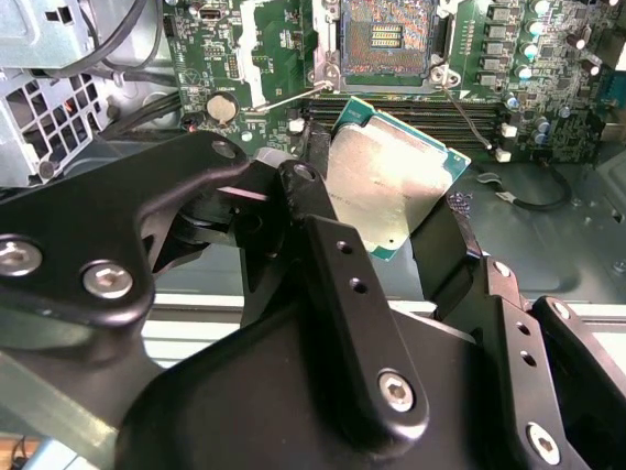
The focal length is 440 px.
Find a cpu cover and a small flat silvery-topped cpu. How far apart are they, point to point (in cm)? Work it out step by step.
Cpu cover: at (250, 46), depth ≈ 28.5 cm
Small flat silvery-topped cpu: at (391, 185), depth ≈ 14.5 cm
Gap in the image plane ≈ 12.6 cm
Depth gap = 28.5 - 14.5 = 14.0 cm
Total distance = √(gap in the image plane² + depth gap²) = √(12.6² + 14.0²) = 18.8 cm
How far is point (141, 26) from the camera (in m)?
0.29
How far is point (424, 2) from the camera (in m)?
0.26
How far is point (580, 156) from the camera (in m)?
0.33
